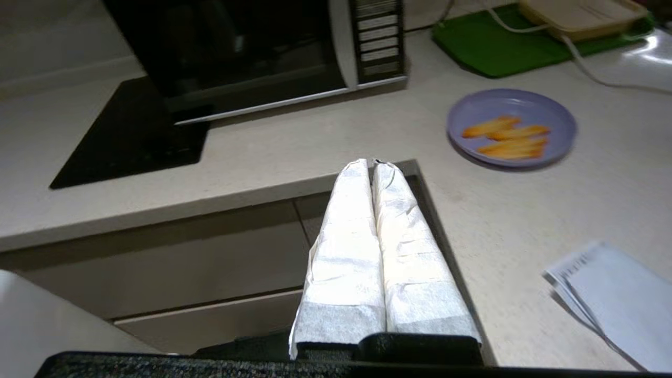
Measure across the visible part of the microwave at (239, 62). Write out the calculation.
Real size ≈ 48.9 cm
Edge pixels: (139, 62), (404, 62)
Size in pixels = 404 - 139 = 265 px
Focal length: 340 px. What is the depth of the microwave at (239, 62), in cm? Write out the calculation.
Depth = focal length · real size / size in pixels = 340 · 48.9 / 265 = 62.7 cm
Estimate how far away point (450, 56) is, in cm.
77.6
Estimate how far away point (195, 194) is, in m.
0.615
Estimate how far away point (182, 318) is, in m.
0.922
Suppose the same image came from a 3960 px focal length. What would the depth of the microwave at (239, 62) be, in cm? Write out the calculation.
Depth = focal length · real size / size in pixels = 3960 · 48.9 / 265 = 730.7 cm
